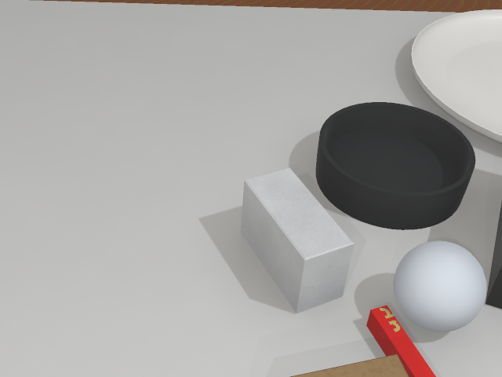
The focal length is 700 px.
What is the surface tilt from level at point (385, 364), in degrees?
0
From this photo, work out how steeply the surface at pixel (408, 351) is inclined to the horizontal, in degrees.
0
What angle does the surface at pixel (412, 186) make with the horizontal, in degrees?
0
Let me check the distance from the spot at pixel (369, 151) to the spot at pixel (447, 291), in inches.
6.0
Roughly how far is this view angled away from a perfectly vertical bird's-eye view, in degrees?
50
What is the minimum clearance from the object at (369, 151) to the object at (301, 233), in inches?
1.3
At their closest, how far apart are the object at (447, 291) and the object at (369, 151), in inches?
1.6
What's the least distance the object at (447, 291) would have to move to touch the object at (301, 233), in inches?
0.9
